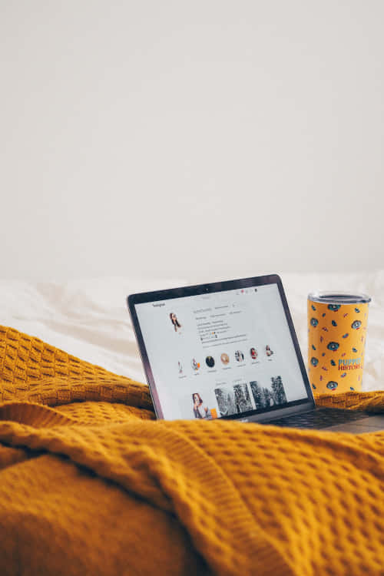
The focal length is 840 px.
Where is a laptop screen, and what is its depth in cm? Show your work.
Location: (220, 352)
Opposite edges: (144, 342), (299, 365)
Span in pixels = sqrt((299 - 144)^2 + (365 - 342)^2) = 157 px
Physical span: about 23.1 cm
Depth = focal length * physical span / span in pixels = 840 * 23.1 / 157 = 123.6 cm
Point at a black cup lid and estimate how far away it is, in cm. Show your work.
Location: (339, 298)
Opposite edges: (308, 296), (371, 299)
Span in pixels = sqrt((371 - 308)^2 + (299 - 296)^2) = 63 px
Physical span: about 10.2 cm
Depth = focal length * physical span / span in pixels = 840 * 10.2 / 63 = 136.0 cm
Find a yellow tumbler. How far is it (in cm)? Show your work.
Location: (336, 341)
Opposite edges: (333, 391), (339, 292)
Span in pixels = sqrt((339 - 333)^2 + (391 - 292)^2) = 99 px
Physical span: about 15.6 cm
Depth = focal length * physical span / span in pixels = 840 * 15.6 / 99 = 132.4 cm
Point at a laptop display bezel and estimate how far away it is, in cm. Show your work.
Location: (206, 291)
Opposite edges: (128, 296), (309, 385)
Span in pixels = sqrt((309 - 128)^2 + (385 - 296)^2) = 202 px
Physical span: about 30.1 cm
Depth = focal length * physical span / span in pixels = 840 * 30.1 / 202 = 125.2 cm
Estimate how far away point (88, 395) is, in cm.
119.9
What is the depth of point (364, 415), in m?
1.22
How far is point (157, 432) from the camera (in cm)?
92.1
